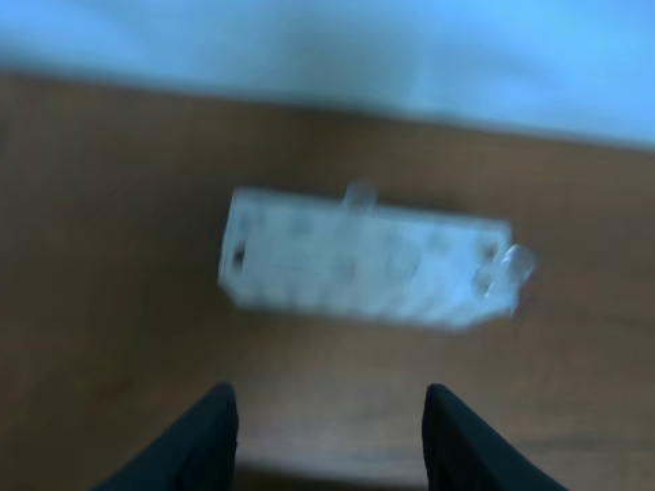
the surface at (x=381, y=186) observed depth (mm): 387
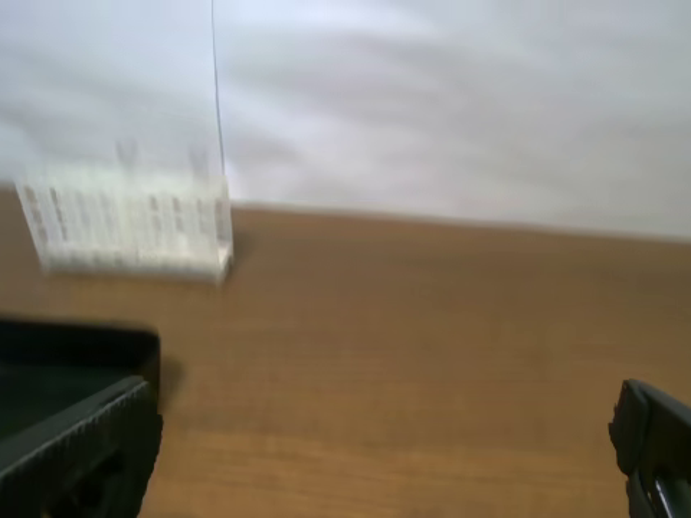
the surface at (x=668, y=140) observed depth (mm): 550
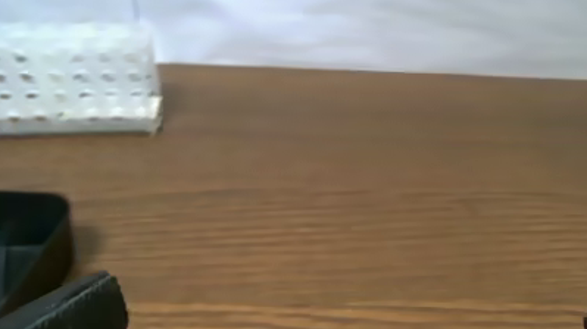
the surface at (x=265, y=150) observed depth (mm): 460
